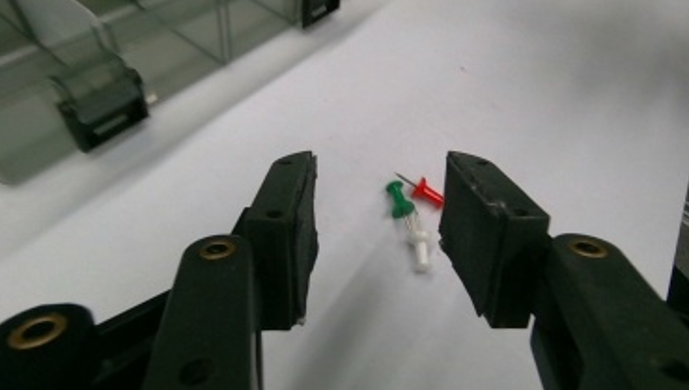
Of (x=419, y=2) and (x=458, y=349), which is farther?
(x=419, y=2)

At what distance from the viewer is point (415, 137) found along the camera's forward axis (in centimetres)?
18.0

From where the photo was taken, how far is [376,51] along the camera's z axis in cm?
21.1

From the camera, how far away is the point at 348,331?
129 millimetres

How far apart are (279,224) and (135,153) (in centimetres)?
10.7

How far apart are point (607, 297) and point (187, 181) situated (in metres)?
0.14

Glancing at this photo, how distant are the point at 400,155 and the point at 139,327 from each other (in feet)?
0.42

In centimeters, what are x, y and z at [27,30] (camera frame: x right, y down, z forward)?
(-13.4, -7.0, 17.2)

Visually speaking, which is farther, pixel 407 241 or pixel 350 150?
pixel 350 150

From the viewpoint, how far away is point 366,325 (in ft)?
0.43

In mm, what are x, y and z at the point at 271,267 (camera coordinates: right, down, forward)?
(-14, 14, 76)

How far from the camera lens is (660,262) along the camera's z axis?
162 mm

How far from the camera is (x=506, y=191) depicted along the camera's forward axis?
0.274ft

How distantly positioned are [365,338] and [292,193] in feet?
0.22

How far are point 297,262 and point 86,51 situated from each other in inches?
4.03

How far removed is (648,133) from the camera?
0.684ft

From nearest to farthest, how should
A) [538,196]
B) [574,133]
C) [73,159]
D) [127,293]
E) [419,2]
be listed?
[127,293], [73,159], [538,196], [574,133], [419,2]

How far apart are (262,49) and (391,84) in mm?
66

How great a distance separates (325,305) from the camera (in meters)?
0.13

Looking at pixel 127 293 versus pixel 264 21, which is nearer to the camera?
pixel 127 293

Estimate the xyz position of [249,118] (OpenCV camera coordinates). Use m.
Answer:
(-0.040, -0.033, 0.172)

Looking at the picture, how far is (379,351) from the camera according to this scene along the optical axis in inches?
4.99

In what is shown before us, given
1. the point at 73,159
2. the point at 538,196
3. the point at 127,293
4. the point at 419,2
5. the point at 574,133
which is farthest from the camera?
the point at 419,2
